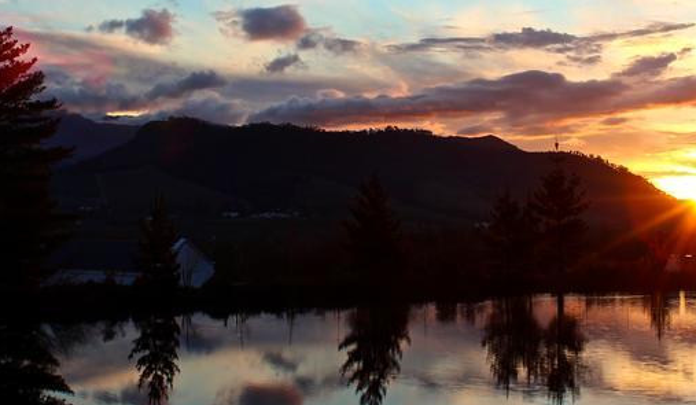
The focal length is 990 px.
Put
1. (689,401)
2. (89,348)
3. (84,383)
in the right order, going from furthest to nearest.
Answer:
(89,348) → (84,383) → (689,401)

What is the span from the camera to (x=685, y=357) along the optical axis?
30.6 m

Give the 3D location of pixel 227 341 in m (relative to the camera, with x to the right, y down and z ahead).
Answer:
(-4.50, 5.23, 37.66)

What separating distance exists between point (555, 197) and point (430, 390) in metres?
43.4

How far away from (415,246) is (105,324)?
32.8 meters

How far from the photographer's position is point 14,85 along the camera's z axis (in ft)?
132

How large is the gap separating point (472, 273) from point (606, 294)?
8.55 m

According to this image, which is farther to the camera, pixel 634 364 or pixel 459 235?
pixel 459 235

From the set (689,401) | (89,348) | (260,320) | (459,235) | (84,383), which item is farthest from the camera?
(459,235)

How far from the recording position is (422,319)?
44.7 metres

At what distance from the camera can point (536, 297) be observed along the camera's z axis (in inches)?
2225

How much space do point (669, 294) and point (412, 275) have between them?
1581 centimetres

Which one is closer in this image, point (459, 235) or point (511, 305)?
point (511, 305)

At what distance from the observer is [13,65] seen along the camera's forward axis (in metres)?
41.1

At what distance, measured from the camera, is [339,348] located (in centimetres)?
3455

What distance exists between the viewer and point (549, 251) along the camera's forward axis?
233ft

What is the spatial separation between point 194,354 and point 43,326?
12.4 metres

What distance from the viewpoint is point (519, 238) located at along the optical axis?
64974 millimetres

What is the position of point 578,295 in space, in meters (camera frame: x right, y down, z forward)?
(13.64, 5.54, 57.44)

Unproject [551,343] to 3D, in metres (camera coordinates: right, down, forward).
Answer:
(7.12, 4.97, 34.08)

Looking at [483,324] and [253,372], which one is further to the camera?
[483,324]

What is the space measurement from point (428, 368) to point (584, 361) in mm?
4841

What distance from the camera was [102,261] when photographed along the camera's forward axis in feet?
209
